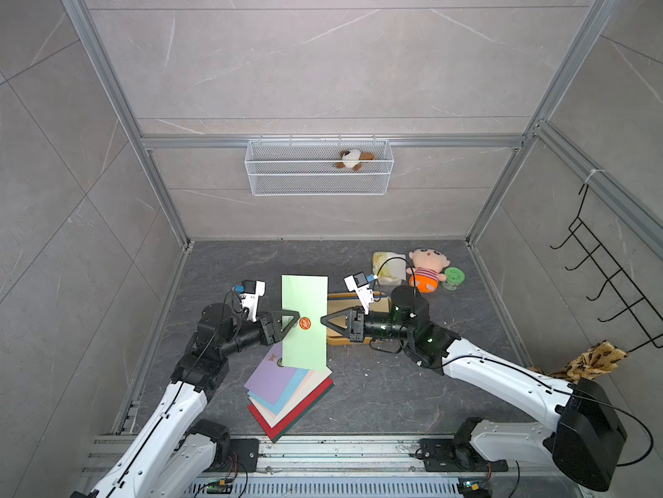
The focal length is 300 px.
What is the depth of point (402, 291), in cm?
59.9
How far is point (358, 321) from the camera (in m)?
0.626
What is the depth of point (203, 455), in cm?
60.0
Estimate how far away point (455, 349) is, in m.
0.553
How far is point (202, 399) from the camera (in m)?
0.531
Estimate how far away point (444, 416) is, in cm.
81.3
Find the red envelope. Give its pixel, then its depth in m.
(275, 433), 0.779 m
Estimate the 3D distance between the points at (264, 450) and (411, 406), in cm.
40.6
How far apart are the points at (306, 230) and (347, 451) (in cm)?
78.9
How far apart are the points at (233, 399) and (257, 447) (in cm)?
14.2
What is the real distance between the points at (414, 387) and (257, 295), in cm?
53.4
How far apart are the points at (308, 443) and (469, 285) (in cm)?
75.5
